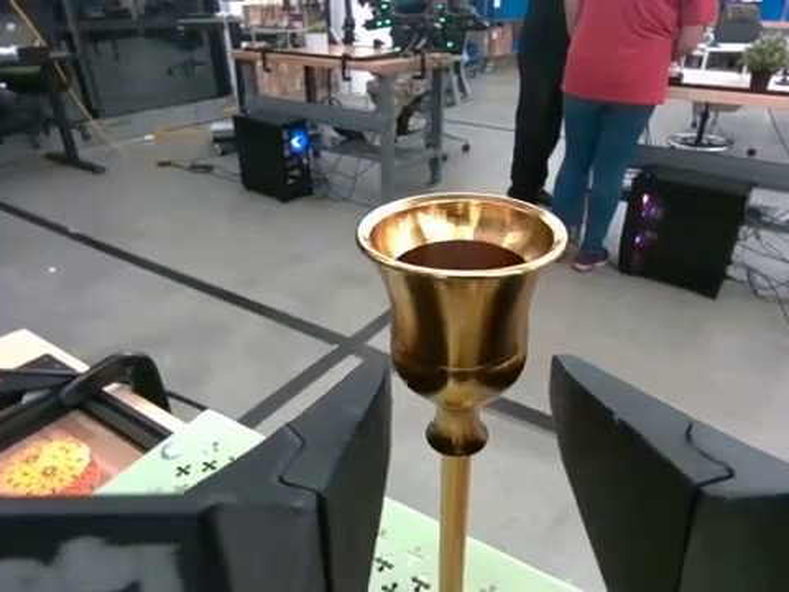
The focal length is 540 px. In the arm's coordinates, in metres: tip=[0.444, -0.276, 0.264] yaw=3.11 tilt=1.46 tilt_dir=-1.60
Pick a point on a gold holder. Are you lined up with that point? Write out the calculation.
Gold holder: at (461, 313)
Where the gripper would land, going straight down: (482, 383)
Gap right in the image: about -0.005 m
Gap up in the image: about -0.019 m (as if seen from straight overhead; perspective puts the point's pixel above the landing spot)
Image right, in the arm's axes = (cos(yaw), sin(yaw)) = (cos(3.11), sin(3.11)) = (-1.000, 0.032)
Image up, in the arm's axes = (-sin(yaw), cos(yaw)) = (-0.032, -1.000)
Move = gap right * image right + gap up * image up = -0.005 * (-1.000, 0.032) + (-0.019) * (-0.032, -1.000) = (0.006, 0.019) m
Goal = tip + move = (0.444, -0.276) + (0.006, 0.019) = (0.450, -0.257) m
Distance to move = sqrt(0.006^2 + 0.019^2) = 0.01992 m
Lined up (within 0.02 m)? 0.01992 < 0.02, so yes
